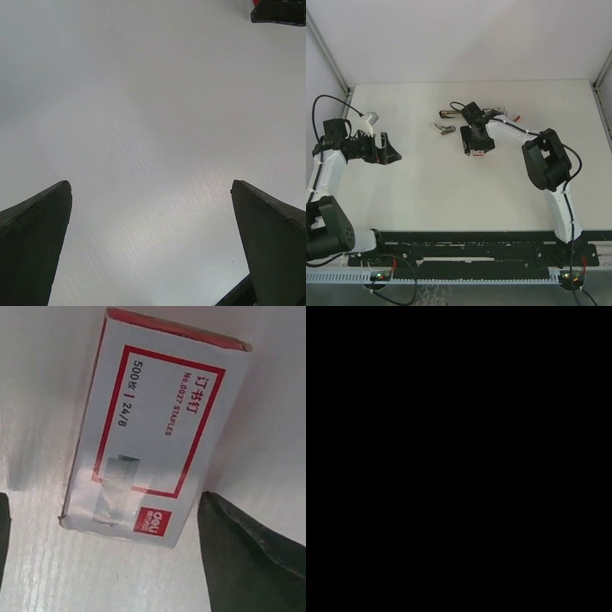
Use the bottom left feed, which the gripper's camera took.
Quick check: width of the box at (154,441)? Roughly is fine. 4 centimeters.
